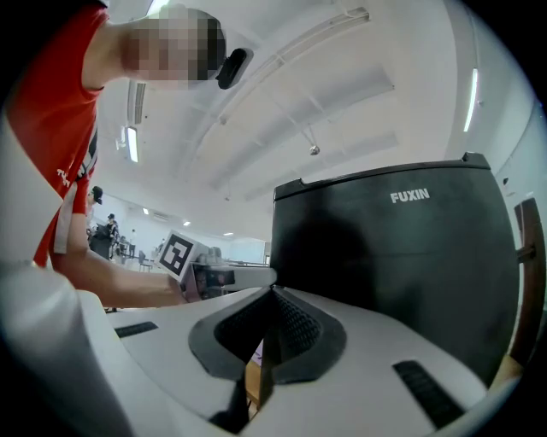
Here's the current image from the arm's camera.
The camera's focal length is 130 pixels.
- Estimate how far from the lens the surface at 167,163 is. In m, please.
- 3.07 metres
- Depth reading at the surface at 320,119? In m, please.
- 2.02 metres
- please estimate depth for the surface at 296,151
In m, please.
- 3.13 metres
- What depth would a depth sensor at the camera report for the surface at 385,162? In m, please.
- 2.86 metres
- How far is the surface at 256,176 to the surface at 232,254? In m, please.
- 4.37 metres
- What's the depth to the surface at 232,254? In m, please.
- 6.54 metres
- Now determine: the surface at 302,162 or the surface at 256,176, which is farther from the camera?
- the surface at 256,176
